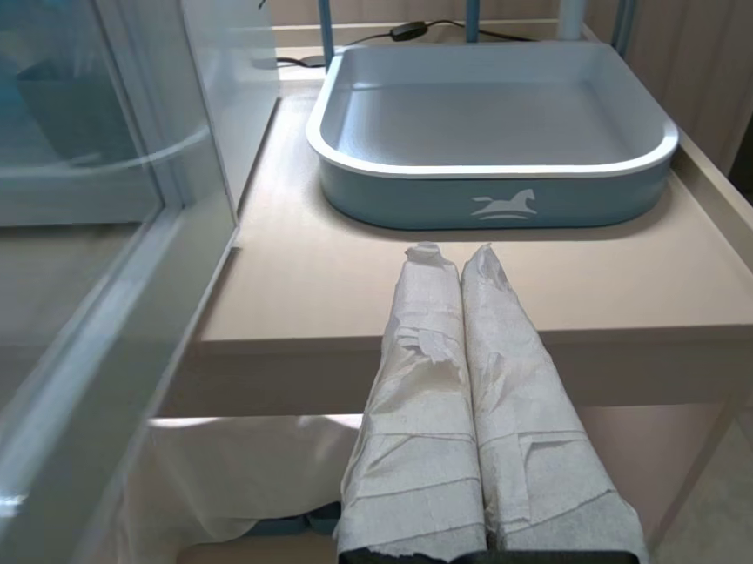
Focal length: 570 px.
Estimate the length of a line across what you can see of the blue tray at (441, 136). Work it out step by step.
True size ≈ 33.9 cm
Endpoints: (308, 141), (677, 129)
Apparent size = √((677 − 308)² + (141 − 129)²) = 369 px
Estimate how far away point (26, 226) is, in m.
0.479
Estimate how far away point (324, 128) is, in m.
0.560
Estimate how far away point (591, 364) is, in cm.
43.9
